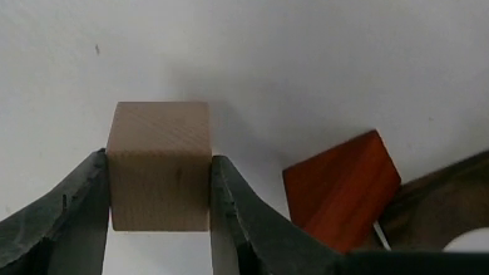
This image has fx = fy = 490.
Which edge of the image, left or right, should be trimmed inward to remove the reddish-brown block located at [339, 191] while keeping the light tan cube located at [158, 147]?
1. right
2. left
1
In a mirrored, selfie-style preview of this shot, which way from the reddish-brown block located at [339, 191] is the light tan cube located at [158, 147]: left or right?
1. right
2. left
1
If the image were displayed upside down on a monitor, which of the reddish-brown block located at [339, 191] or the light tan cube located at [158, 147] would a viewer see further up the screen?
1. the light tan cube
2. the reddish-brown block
2
